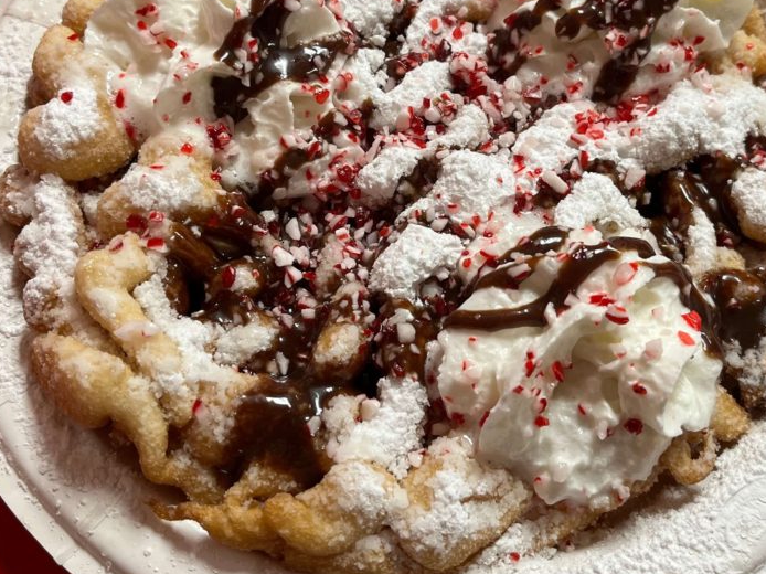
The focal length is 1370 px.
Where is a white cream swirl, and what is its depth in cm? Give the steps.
Location: (581, 379)
Edges: (446, 408), (705, 350)
Span in the image = sqrt((705 - 446)**2 + (408 - 350)**2) = 265 px
Physical span ~ 5.6 cm
Depth = focal length * physical span / span in the image = 1370 * 5.6 / 265 = 29.0 cm
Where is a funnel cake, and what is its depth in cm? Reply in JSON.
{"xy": [415, 210], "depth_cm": 31.0}
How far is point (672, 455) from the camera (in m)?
0.30
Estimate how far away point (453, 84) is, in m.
0.33
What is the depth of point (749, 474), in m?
0.30
